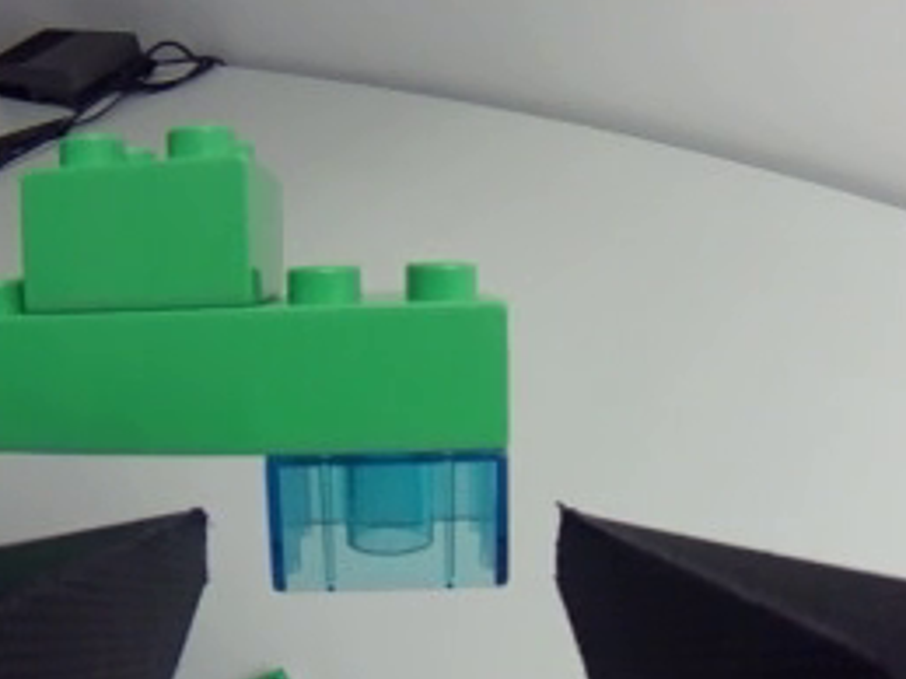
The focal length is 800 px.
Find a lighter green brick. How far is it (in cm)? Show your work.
Position in the image: (148, 218)
Endpoints: (146, 149), (153, 310)
Apparent size = √((153 - 146)² + (310 - 149)²) = 161 px
Physical size ≈ 2.0 cm
Distance from the camera = focal length · physical size / apparent size = 800 · 2.0 / 161 = 9.9 cm
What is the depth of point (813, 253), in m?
0.50
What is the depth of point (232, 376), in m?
0.10
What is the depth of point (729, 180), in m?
0.58
